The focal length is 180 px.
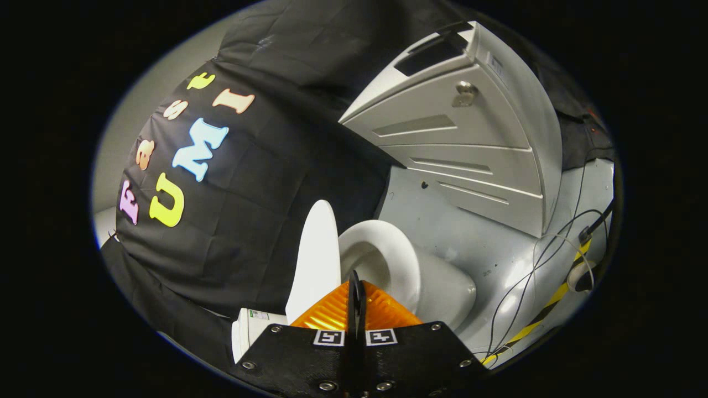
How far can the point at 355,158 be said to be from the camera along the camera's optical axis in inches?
44.73

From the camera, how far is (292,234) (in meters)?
0.975

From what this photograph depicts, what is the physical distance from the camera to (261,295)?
0.877m

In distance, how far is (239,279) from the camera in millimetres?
823

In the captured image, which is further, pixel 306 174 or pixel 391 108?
pixel 306 174

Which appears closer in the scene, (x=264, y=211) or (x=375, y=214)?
(x=264, y=211)

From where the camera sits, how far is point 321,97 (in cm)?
83.5

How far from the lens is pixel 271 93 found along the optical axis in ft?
2.660

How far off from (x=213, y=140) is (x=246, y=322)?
1.046 metres

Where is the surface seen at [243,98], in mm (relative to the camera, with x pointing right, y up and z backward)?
(-732, 769, -748)

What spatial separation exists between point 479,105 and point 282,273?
1.164 meters

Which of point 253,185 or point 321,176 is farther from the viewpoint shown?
point 321,176

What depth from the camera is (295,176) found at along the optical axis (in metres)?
0.967

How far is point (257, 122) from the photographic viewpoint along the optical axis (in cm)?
82.7

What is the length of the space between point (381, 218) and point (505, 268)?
810 mm

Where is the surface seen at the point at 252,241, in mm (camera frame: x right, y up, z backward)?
(-606, -225, -870)

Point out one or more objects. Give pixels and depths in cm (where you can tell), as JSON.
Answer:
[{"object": "seat ring", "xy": [387, 260]}, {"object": "white toilet", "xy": [442, 287]}, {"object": "grey plastic drawer cabinet", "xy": [470, 138]}, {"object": "grey floor", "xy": [442, 221], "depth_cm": 75.2}, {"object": "yellow-black striped tape", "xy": [549, 305]}, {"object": "white tank", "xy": [251, 331]}]

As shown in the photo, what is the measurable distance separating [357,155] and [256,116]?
71.5 centimetres
